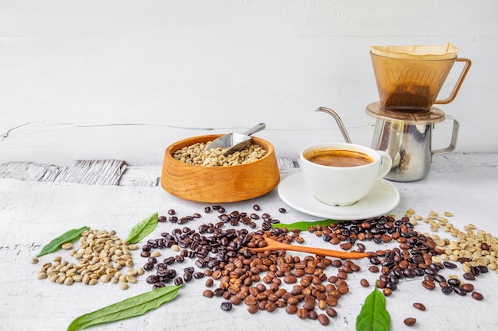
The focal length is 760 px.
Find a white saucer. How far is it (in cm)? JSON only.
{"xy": [351, 212], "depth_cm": 91.8}
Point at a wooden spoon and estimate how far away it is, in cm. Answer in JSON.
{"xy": [308, 250], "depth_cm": 85.1}
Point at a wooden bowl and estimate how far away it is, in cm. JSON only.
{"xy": [219, 176], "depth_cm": 94.0}
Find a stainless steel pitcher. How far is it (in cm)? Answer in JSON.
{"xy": [405, 140], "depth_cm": 100.7}
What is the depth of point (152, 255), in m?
0.850
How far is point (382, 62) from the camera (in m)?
0.972
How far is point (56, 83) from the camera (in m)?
1.069
